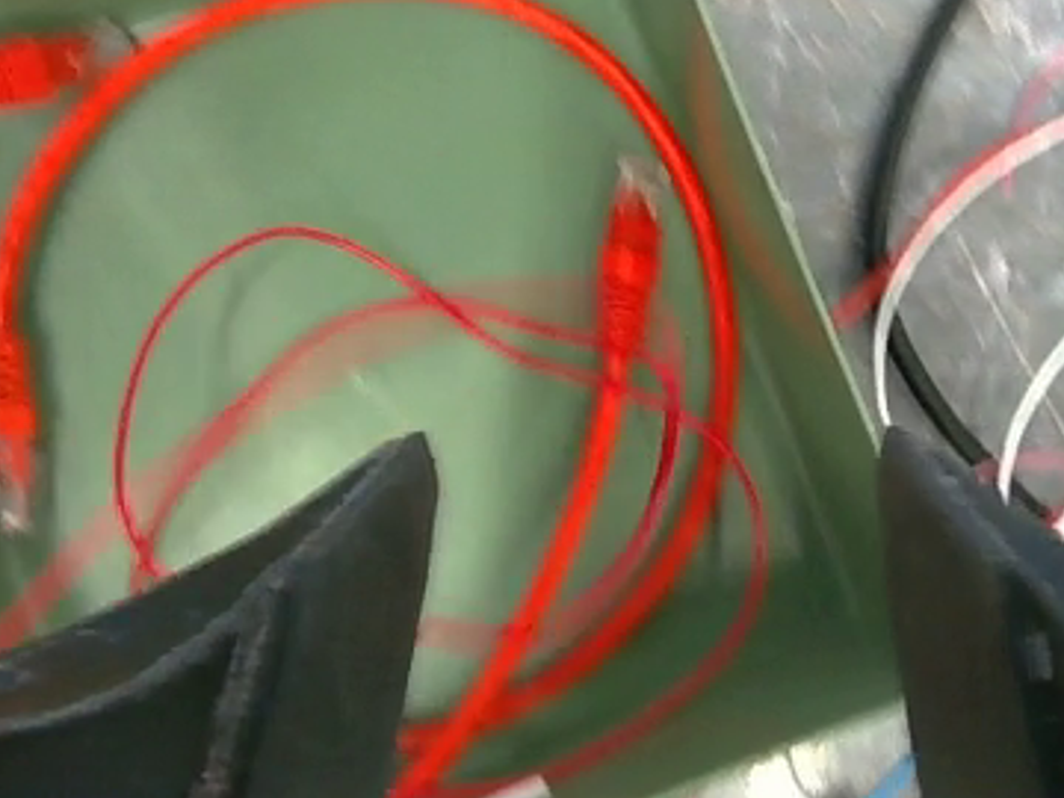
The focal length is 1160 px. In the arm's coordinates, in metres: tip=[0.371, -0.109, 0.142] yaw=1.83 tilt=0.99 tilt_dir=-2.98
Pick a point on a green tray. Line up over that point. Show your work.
Green tray: pixel (424, 131)
Where the gripper would land: (586, 455)
Error right in the image ≈ -0.039 m
Error up in the image ≈ 0.076 m
Image right, in the arm's axes = (cos(yaw), sin(yaw)) = (cos(1.83), sin(1.83)) = (-0.256, 0.967)
Image up, in the arm's axes = (-sin(yaw), cos(yaw)) = (-0.967, -0.256)
Move = error right × image right + error up × image up = -0.039 × (-0.256, 0.967) + 0.076 × (-0.967, -0.256) = (-0.064, -0.057) m
Target = tip + move = (0.371, -0.109) + (-0.064, -0.057) = (0.307, -0.166) m
Length of the move = √((-0.064)² + (-0.057)²) = 0.086 m
Lined up before moving (within 0.02 m)? 0.086 ≥ 0.02, so no
